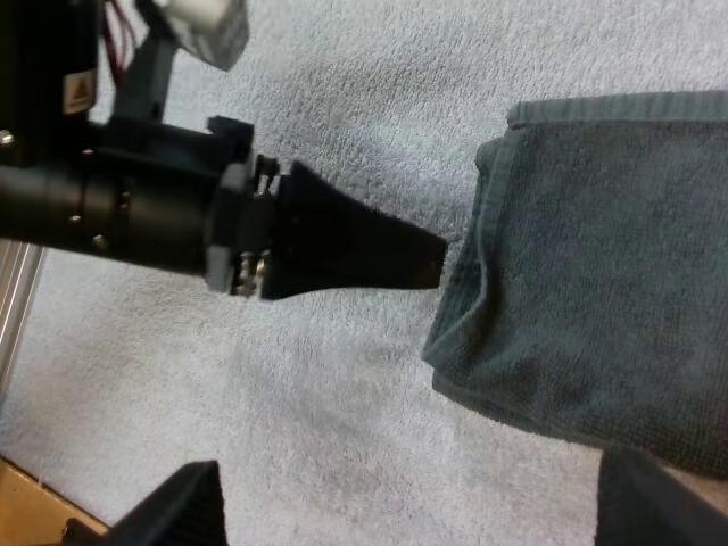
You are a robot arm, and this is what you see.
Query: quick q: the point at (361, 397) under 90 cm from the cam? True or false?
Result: True
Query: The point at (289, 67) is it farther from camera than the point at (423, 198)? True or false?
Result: True
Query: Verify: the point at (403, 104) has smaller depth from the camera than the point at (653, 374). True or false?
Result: False
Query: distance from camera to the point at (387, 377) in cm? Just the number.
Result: 37.8
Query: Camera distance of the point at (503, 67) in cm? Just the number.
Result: 36.5
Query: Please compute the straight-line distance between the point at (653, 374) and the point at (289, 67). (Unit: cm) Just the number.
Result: 29.7
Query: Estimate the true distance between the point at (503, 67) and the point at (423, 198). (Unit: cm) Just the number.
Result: 7.9
